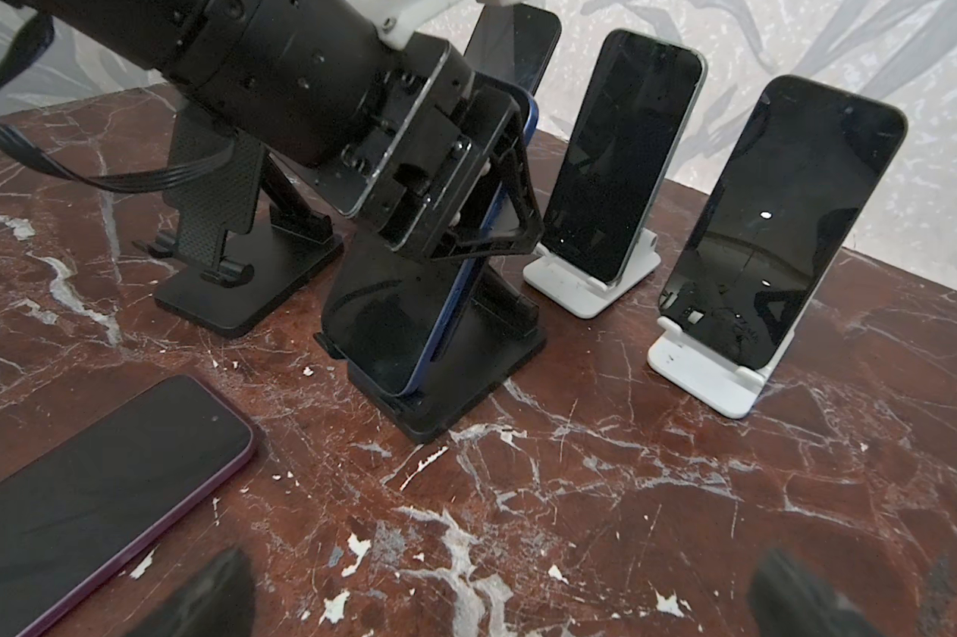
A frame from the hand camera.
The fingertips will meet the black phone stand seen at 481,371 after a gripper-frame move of 0.5 inches left, 3.8 inches down and 7.5 inches forward.
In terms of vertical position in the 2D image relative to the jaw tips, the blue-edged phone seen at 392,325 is further up.
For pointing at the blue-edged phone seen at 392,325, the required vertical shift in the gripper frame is down.
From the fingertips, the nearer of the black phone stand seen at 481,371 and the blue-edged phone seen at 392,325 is the blue-edged phone.
